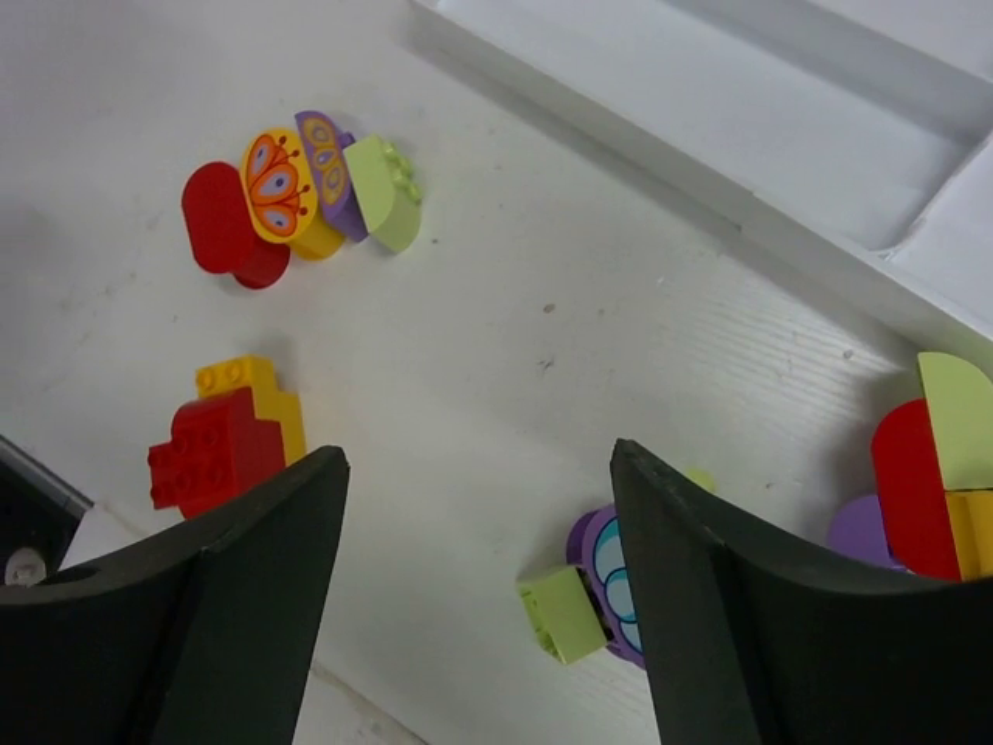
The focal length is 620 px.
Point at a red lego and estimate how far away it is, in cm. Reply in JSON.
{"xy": [222, 450], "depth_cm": 26.8}
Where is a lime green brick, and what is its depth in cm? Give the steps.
Position in the image: (567, 627)
Endpoints: (544, 574), (580, 659)
Apparent size = sqrt((580 - 544)^2 + (659 - 574)^2) = 92 px
Actual size ≈ 3.3 cm
Depth = focal length * actual size / apparent size = 620 * 3.3 / 92 = 22.2 cm
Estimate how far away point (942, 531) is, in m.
0.204
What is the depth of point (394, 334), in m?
0.312
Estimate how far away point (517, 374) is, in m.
0.292
